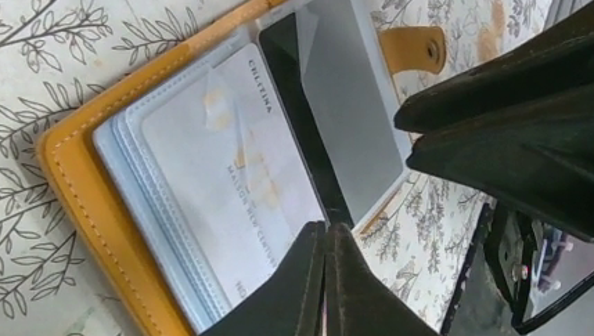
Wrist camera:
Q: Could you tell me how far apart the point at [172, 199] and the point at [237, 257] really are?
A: about 3.0 centimeters
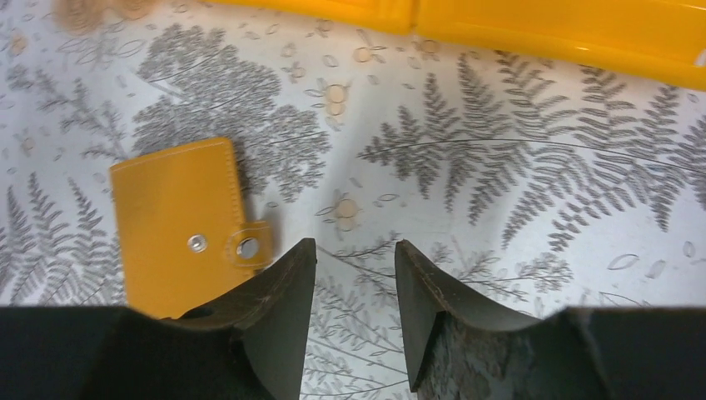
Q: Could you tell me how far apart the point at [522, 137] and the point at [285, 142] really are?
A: about 11.8 centimeters
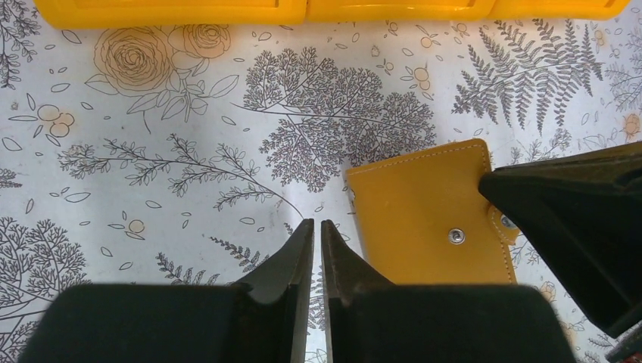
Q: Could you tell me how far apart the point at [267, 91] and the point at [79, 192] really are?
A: about 11.4 centimeters
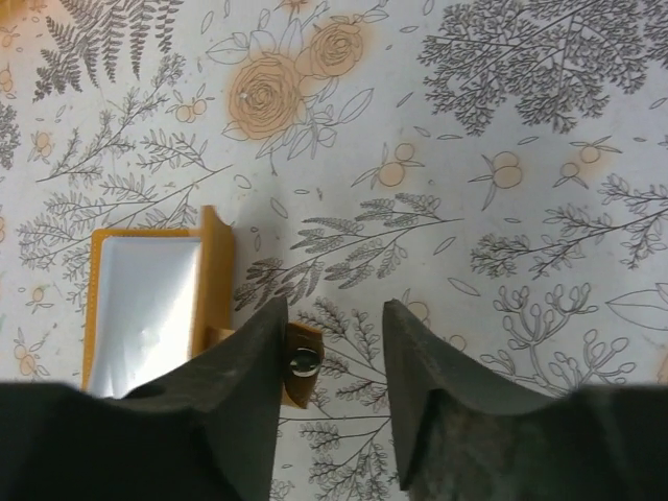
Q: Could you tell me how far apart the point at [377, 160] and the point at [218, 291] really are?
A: about 9.4 centimeters
